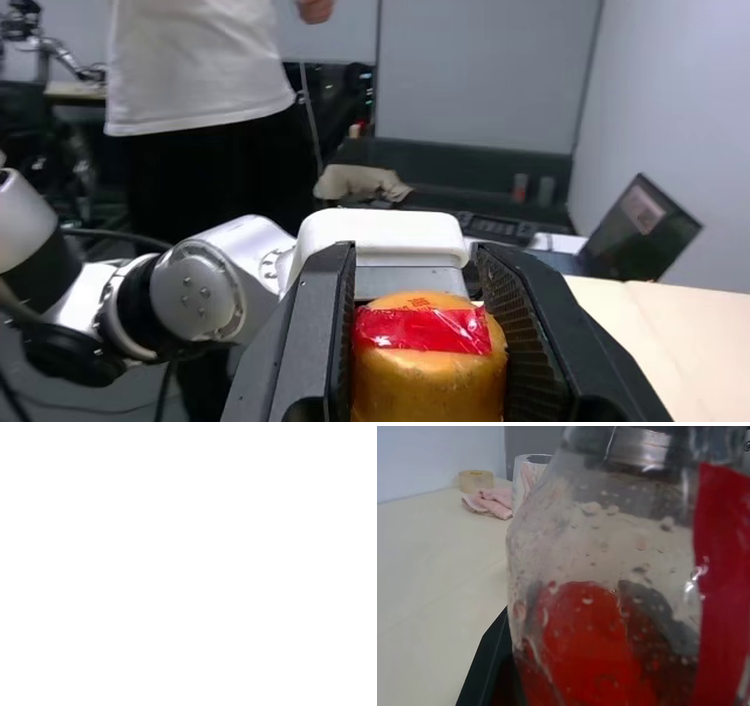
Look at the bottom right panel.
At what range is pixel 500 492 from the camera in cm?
56.6

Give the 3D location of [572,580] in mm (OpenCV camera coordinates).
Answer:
(3, 4, 75)

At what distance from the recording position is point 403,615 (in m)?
0.273

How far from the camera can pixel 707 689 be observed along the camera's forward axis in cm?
6.6

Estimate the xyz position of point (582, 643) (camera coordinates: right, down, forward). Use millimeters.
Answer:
(6, 23, 69)

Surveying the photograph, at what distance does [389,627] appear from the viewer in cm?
25.9

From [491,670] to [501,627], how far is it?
1.4 centimetres

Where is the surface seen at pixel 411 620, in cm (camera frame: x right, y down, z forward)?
(-18.1, 6.3, 26.8)

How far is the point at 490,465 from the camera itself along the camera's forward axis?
78.8cm

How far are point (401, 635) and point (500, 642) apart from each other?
25.1cm

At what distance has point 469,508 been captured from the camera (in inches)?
22.60

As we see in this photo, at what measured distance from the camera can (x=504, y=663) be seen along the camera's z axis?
0.065m

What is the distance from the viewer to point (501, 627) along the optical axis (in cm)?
7.3

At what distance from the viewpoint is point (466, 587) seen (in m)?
0.320
